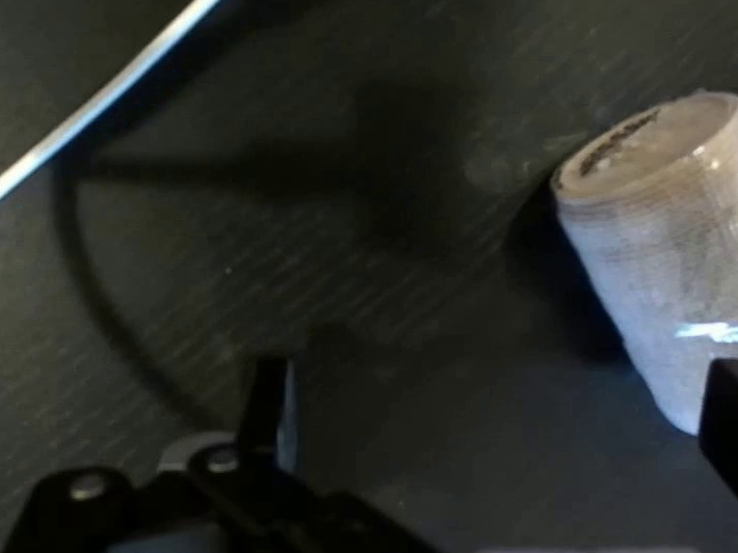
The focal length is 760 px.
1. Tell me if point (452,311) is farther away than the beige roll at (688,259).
yes
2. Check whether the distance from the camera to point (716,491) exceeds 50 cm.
no
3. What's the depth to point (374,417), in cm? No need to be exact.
20 cm
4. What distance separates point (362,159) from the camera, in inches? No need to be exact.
8 in
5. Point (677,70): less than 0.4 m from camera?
yes
